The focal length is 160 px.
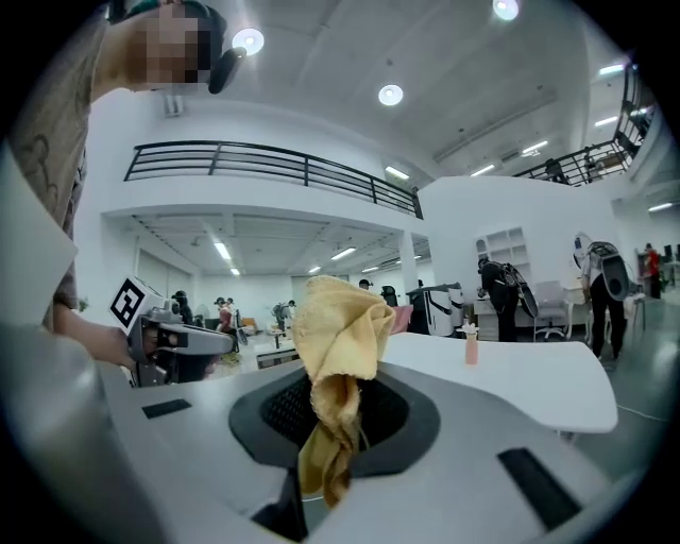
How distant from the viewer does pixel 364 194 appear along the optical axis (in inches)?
122.39

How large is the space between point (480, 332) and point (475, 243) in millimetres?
1683

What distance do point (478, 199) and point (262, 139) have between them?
4.421 m

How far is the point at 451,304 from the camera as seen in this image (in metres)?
2.497

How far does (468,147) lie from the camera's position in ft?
13.461

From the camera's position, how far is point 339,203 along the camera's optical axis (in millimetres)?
2512

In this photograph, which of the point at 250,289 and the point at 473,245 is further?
the point at 250,289

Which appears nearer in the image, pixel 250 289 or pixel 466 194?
pixel 466 194

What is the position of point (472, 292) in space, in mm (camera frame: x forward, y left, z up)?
(2671, -2626, -329)

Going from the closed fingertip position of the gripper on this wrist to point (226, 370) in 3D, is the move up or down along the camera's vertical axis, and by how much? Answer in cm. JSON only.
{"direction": "down", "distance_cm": 194.2}

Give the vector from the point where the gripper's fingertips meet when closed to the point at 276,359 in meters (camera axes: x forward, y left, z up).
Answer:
(1.961, 0.907, -1.145)

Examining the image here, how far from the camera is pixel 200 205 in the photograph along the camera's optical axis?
1.592 m

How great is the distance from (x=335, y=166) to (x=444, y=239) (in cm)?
288.6

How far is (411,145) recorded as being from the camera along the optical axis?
14.589 ft

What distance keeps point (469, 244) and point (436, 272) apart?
1.004 meters

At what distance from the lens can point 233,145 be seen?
1930 mm

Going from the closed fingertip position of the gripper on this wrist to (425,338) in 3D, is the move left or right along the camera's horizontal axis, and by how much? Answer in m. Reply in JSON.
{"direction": "right", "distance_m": 0.641}

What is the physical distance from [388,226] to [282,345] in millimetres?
2817

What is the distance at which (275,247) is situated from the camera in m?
4.189

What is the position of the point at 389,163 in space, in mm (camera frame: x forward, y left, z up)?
(5015, -1781, 4126)

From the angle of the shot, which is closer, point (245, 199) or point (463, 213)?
point (245, 199)

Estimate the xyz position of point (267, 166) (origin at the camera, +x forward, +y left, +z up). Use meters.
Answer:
(2.229, 1.217, 1.829)

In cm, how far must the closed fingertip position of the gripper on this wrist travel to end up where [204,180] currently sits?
267.9

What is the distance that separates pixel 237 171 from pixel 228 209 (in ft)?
2.439

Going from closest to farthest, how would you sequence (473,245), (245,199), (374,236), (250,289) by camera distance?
(245,199)
(473,245)
(374,236)
(250,289)

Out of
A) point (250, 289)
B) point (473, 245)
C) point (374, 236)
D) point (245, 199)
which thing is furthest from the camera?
point (250, 289)

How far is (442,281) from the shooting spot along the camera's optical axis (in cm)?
333.3
